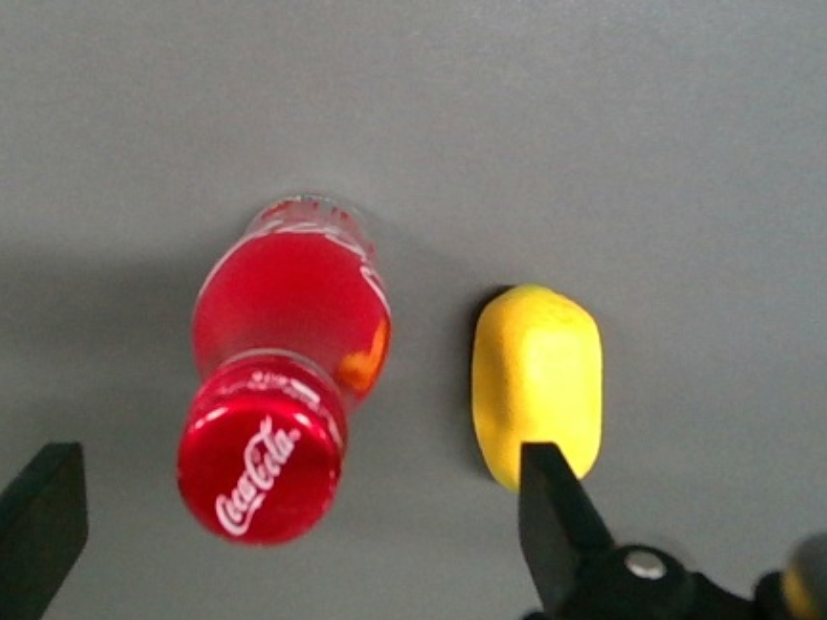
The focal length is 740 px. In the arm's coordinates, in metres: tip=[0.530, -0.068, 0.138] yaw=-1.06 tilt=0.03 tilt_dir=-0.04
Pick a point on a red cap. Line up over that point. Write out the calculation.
Red cap: pixel (261, 452)
Spot straight below the gripper: (294, 456)
Offset right in the image ≈ -0.002 m
Offset up in the image ≈ 0.018 m
Image right, in the arm's axes = (cos(yaw), sin(yaw)) = (cos(-1.06), sin(-1.06)) = (0.489, -0.872)
Image up, in the arm's axes = (-sin(yaw), cos(yaw)) = (0.872, 0.489)
Move = offset right × image right + offset up × image up = -0.002 × (0.489, -0.872) + 0.018 × (0.872, 0.489) = (0.015, 0.011) m
Target = tip + move = (0.530, -0.068) + (0.015, 0.011) = (0.545, -0.057) m
Distance to move = √(0.015² + 0.011²) = 0.019 m
Lined up already (within 0.02 m)? 0.019 < 0.02, so yes
